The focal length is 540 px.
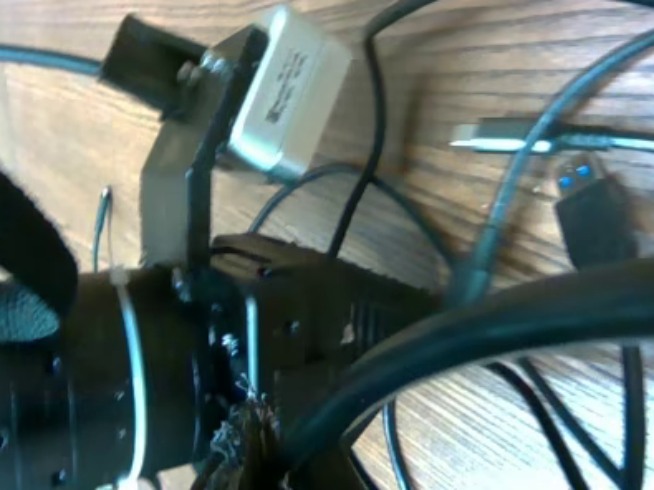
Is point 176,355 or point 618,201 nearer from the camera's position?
point 176,355

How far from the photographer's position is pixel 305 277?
128 millimetres

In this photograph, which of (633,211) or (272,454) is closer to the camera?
(272,454)

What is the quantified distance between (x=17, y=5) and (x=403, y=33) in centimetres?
51.7

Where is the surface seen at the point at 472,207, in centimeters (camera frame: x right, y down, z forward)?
(5.1, -1.3, 19.4)

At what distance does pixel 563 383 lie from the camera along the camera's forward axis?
182 millimetres

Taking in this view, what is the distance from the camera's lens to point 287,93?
0.136 metres

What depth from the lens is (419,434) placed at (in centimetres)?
23.3

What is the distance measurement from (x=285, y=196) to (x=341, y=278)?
138 millimetres

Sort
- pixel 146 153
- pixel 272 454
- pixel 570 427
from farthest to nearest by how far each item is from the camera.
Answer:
1. pixel 146 153
2. pixel 570 427
3. pixel 272 454

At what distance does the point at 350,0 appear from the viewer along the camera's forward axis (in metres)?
0.217

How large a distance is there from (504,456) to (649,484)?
48 mm

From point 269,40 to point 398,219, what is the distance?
0.340 ft

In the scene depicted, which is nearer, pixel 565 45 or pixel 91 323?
pixel 91 323

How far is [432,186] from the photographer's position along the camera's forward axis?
0.204 metres

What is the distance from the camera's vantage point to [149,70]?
157 mm

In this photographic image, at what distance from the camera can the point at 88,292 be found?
0.123 m

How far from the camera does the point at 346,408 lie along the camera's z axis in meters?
0.069

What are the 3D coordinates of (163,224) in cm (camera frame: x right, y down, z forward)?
(-4.7, -0.6, 15.0)

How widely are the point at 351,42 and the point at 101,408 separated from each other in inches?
6.67

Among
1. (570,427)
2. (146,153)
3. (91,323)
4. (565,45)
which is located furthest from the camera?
(146,153)

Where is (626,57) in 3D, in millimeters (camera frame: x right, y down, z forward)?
(82, -51, 150)

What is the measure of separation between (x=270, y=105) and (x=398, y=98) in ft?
0.287
